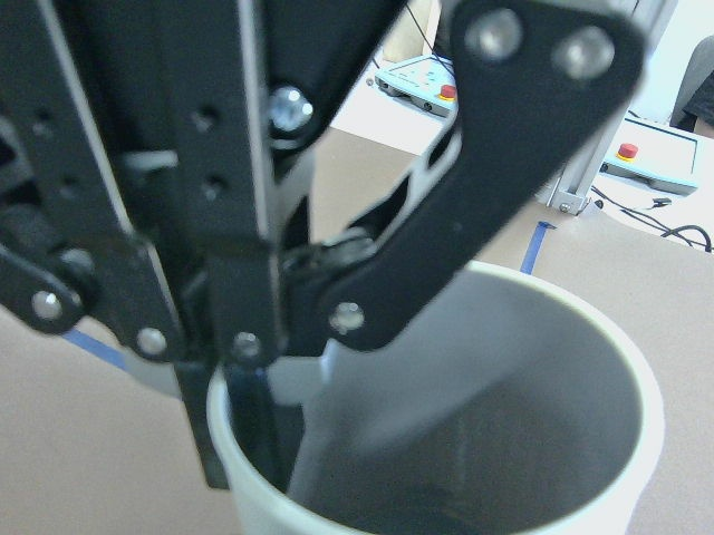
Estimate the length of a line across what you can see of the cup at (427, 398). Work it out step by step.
Real size: about 8.7 cm
Edges: (209, 398), (661, 398)
Size in pixels = 661 - 209 = 452 px
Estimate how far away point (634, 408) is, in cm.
10.1
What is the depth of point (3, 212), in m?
0.086
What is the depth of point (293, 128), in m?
0.075
